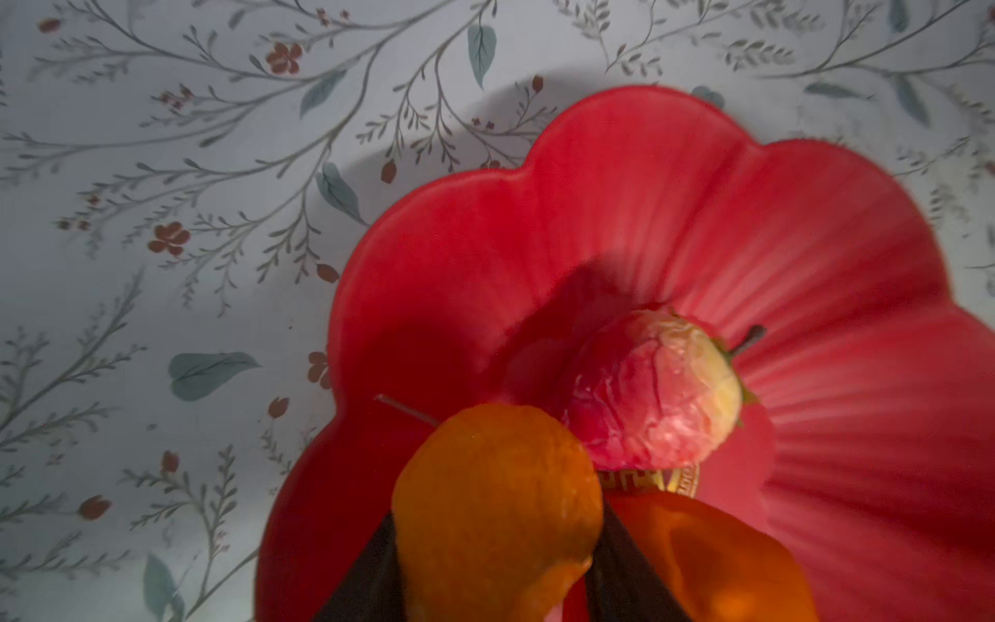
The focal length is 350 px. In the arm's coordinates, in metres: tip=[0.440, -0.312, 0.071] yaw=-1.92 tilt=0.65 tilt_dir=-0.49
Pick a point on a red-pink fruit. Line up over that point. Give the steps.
Red-pink fruit: pixel (651, 398)
Spot straight below the gripper: (495, 512)
Gap right in the picture ≈ 0.047 m
Gap up in the picture ≈ 0.028 m
Picture right, in the arm's axes = (cos(yaw), sin(yaw)) = (cos(-1.92), sin(-1.92)) = (-0.342, -0.940)
Picture up, in the arm's axes = (-sin(yaw), cos(yaw)) = (0.940, -0.342)
Move = gap right × picture right + gap up × picture up = 0.047 × (-0.342, -0.940) + 0.028 × (0.940, -0.342) = (0.010, -0.054) m
Target = tip + move = (0.440, -0.312) + (0.010, -0.054) = (0.450, -0.366) m
Distance to move = √(0.010² + (-0.054)²) = 0.055 m
Lined up to begin with (within 0.02 m)? 0.055 ≥ 0.02, so no
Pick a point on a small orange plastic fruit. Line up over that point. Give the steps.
Small orange plastic fruit: pixel (495, 506)
Spot straight below the gripper: (495, 512)
Gap right in the picture ≈ -0.003 m
Gap up in the picture ≈ 0.009 m
Picture right, in the arm's axes = (cos(yaw), sin(yaw)) = (cos(-1.92), sin(-1.92)) = (-0.342, -0.940)
Picture up, in the arm's axes = (-sin(yaw), cos(yaw)) = (0.940, -0.342)
Move = gap right × picture right + gap up × picture up = -0.003 × (-0.342, -0.940) + 0.009 × (0.940, -0.342) = (0.009, 0.000) m
Target = tip + move = (0.440, -0.312) + (0.009, 0.000) = (0.449, -0.312) m
Distance to move = √(0.009² + 0.000²) = 0.009 m
Lined up to begin with (within 0.02 m)? 0.009 < 0.02, so yes
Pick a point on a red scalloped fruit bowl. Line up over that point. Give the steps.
Red scalloped fruit bowl: pixel (648, 208)
Spot straight below the gripper: (495, 512)
Gap right in the picture ≈ 0.063 m
Gap up in the picture ≈ 0.094 m
Picture right, in the arm's axes = (cos(yaw), sin(yaw)) = (cos(-1.92), sin(-1.92)) = (-0.342, -0.940)
Picture up, in the arm's axes = (-sin(yaw), cos(yaw)) = (0.940, -0.342)
Move = gap right × picture right + gap up × picture up = 0.063 × (-0.342, -0.940) + 0.094 × (0.940, -0.342) = (0.067, -0.091) m
Target = tip + move = (0.440, -0.312) + (0.067, -0.091) = (0.507, -0.403) m
Distance to move = √(0.067² + (-0.091)²) = 0.113 m
Lined up to begin with (within 0.02 m)? 0.113 ≥ 0.02, so no
